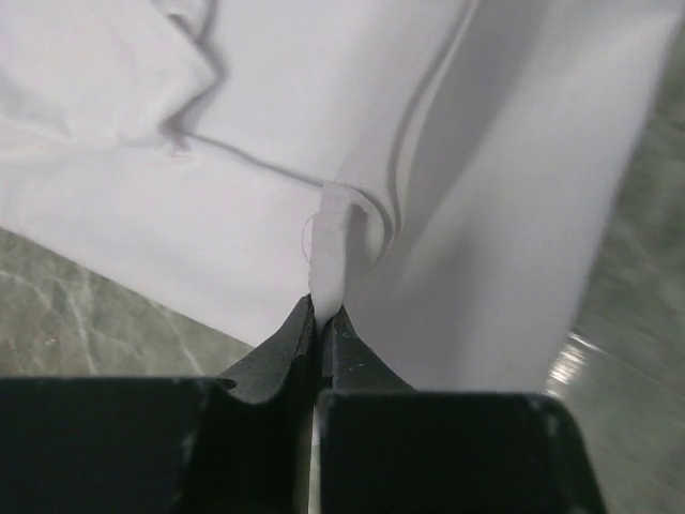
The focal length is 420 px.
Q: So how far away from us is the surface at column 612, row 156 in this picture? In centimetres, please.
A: Approximately 16.4 centimetres.
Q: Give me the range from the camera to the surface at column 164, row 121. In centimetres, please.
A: The depth is 23.8 centimetres.
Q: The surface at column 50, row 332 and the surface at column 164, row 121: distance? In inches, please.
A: Around 6.4 inches.
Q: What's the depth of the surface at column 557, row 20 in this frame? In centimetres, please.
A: That's 16.5 centimetres.
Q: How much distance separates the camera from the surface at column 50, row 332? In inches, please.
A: That's 10.9 inches.
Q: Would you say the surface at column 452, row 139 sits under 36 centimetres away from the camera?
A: yes
